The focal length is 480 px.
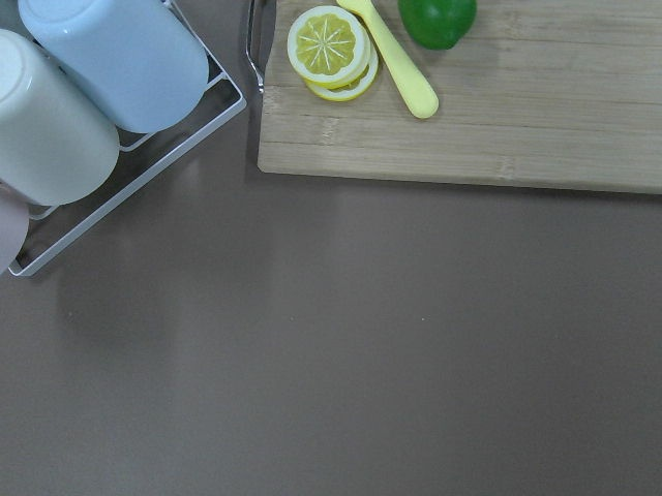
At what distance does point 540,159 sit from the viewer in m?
0.36

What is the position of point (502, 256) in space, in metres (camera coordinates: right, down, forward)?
(0.130, 0.004, 0.366)

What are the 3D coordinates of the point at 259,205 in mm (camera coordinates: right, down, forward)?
(-57, -36, 381)

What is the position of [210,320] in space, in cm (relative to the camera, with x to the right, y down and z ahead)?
(-9.4, 5.5, 37.6)

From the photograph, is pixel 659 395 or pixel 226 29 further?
pixel 226 29

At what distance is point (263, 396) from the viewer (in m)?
0.37

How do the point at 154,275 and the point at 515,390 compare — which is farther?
the point at 154,275

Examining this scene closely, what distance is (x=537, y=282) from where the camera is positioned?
1.190ft

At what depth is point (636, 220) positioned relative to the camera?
14.24 inches

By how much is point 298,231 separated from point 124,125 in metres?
0.14

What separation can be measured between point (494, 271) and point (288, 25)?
251 millimetres

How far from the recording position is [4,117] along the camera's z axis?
0.784 feet

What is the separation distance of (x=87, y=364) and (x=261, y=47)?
290 millimetres

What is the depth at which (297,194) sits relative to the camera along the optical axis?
1.246 feet

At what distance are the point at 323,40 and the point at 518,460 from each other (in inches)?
13.52

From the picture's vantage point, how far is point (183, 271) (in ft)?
1.25

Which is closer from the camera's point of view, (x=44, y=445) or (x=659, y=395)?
(x=659, y=395)

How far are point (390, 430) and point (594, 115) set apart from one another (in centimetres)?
28.2

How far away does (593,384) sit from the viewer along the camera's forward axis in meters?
0.35

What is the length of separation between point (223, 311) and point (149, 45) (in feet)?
0.65

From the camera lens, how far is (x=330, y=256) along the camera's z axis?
1.227 ft
